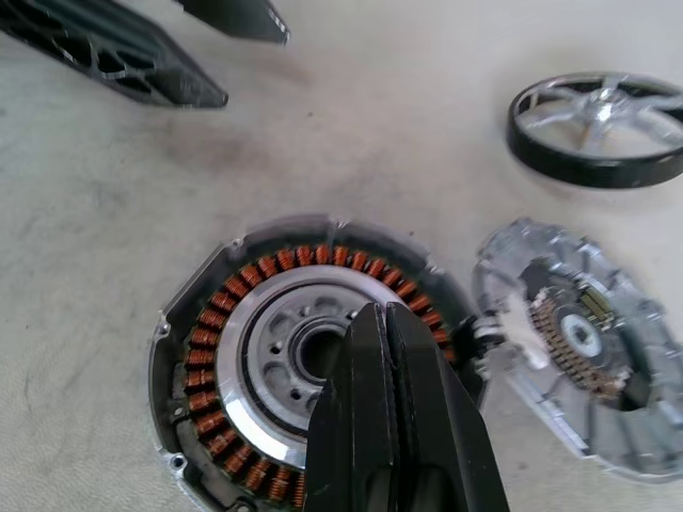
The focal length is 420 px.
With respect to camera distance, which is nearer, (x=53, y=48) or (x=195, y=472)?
(x=195, y=472)

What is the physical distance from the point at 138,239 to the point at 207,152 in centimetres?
5.3

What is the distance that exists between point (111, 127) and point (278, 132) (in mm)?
77

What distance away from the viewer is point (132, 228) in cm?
16.3

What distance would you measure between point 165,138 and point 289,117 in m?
0.060

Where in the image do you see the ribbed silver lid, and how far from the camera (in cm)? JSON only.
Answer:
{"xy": [582, 341], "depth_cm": 13.9}

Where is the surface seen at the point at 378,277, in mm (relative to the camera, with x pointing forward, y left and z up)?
(133, -13, -7)

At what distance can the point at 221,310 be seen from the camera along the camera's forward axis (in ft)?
0.404

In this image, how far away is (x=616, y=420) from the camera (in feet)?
0.392

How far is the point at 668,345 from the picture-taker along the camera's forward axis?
0.148 meters

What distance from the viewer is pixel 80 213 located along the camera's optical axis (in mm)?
167

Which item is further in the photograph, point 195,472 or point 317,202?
point 317,202

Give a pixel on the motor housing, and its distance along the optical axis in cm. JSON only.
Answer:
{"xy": [229, 309], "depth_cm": 12.2}

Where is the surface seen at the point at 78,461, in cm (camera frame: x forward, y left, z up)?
(12.0, 7.5, -6.0)

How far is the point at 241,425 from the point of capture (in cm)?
10.4

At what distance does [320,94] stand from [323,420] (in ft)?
0.633

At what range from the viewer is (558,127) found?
0.704 feet

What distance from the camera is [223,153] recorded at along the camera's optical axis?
7.48 inches
